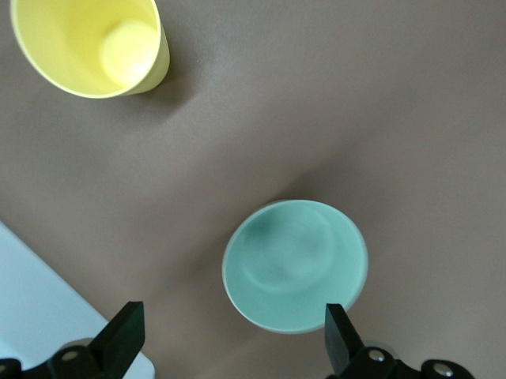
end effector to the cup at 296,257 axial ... 132 mm.
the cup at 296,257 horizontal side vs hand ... Right.
